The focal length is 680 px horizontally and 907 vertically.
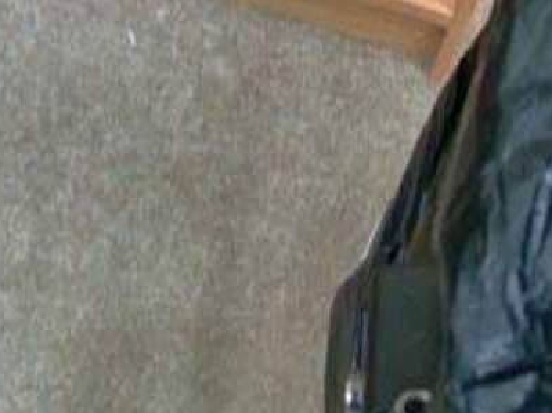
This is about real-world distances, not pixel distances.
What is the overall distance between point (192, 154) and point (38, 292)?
0.421ft

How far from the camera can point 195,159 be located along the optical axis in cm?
52.9

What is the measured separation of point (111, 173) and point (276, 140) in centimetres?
12.1

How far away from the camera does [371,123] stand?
0.547 metres

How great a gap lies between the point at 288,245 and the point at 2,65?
0.750 feet

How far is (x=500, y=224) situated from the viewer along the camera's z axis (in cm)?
7.2

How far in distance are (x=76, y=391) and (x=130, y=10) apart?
222mm

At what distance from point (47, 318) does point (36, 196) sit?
0.221ft

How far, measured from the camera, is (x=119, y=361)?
1.595ft

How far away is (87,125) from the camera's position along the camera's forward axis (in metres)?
0.530

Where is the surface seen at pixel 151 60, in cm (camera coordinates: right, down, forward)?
(-9.2, -8.4, 54.8)

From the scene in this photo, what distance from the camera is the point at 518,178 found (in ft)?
0.237

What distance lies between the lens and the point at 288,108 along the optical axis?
54.6cm

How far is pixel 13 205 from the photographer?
0.511 metres

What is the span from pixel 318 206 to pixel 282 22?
0.121 m

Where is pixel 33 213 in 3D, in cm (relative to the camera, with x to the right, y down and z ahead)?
(-16.5, 0.4, 51.0)

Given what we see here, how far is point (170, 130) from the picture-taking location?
533 mm

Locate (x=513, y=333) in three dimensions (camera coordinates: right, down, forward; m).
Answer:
(0.025, 0.010, 0.069)
